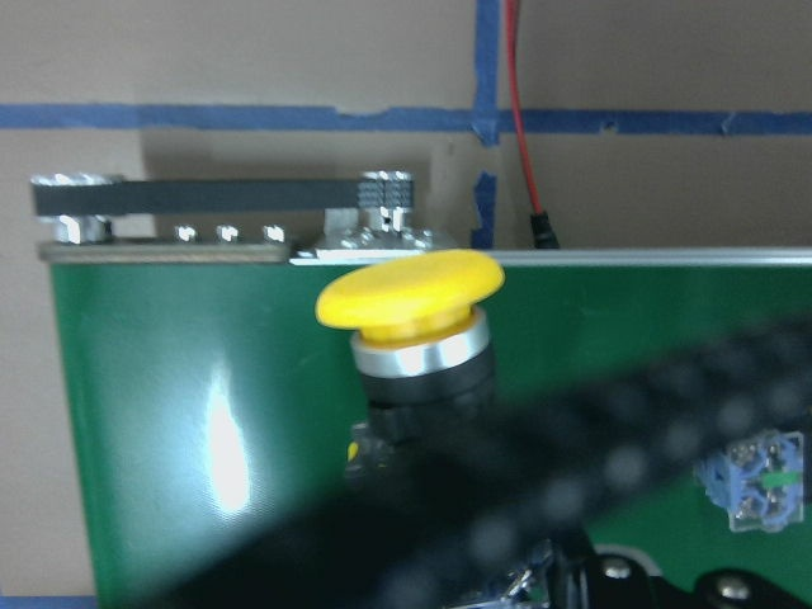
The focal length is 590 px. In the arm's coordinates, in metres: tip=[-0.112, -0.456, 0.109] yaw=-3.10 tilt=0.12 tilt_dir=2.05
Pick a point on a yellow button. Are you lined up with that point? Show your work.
Yellow button: at (410, 289)
Spot straight below the gripper: (424, 373)
Gap right in the image ≈ -0.011 m
Gap up in the image ≈ 0.064 m
Image right, in the arm's axes = (cos(yaw), sin(yaw)) = (cos(-3.10), sin(-3.10)) = (-0.999, -0.042)
Image up, in the arm's axes = (-sin(yaw), cos(yaw)) = (0.042, -0.999)
Move = gap right × image right + gap up × image up = -0.011 × (-0.999, -0.042) + 0.064 × (0.042, -0.999) = (0.014, -0.063) m
Target = tip + move = (-0.112, -0.456) + (0.014, -0.063) = (-0.098, -0.519) m
Length of the move = √(0.014² + (-0.063)²) = 0.065 m
Lined up (within 0.02 m)? 0.065 ≥ 0.02, so no
